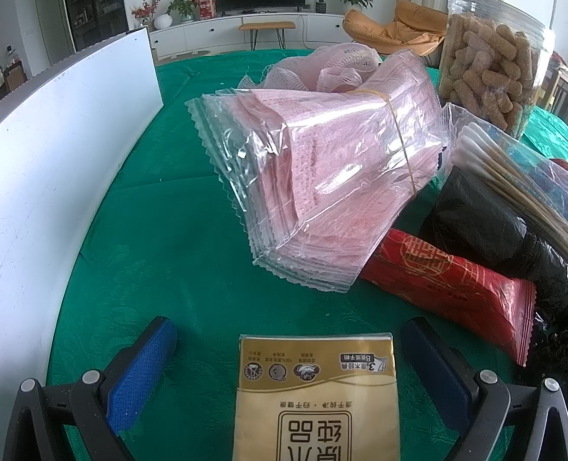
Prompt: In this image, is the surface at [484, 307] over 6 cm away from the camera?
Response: yes

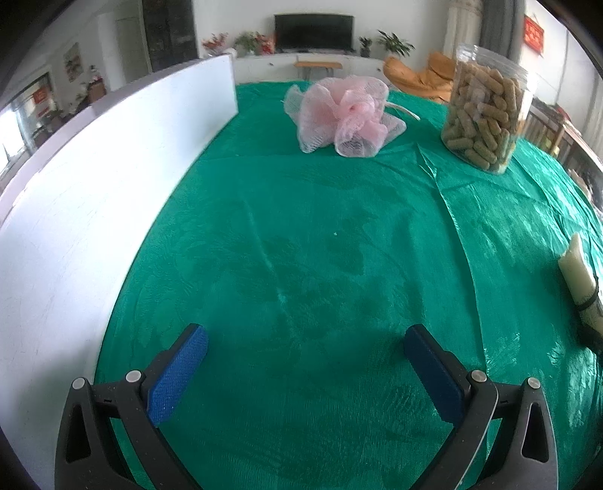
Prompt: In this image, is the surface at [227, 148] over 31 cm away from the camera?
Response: no

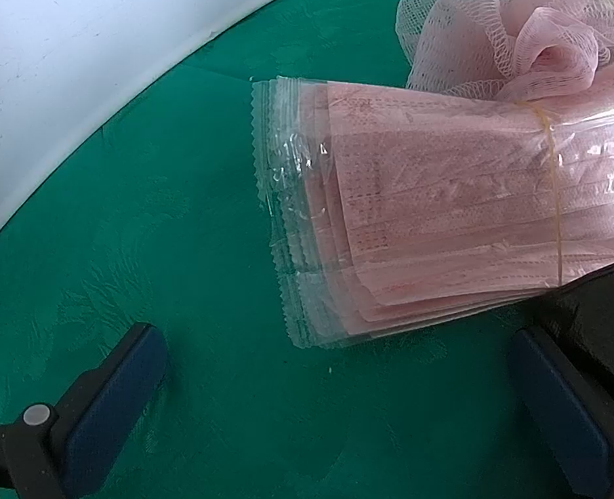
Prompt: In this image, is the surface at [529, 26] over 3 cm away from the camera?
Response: yes

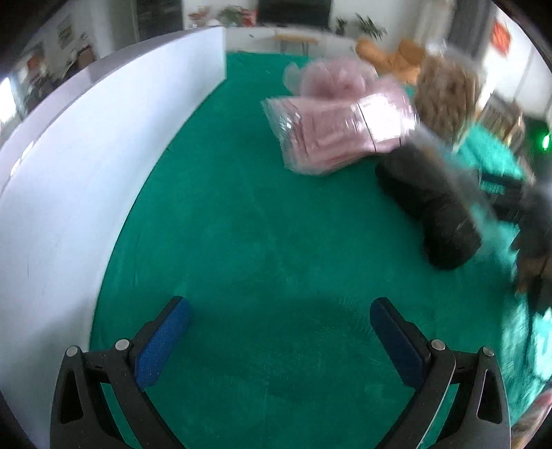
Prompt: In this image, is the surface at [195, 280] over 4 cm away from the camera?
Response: yes

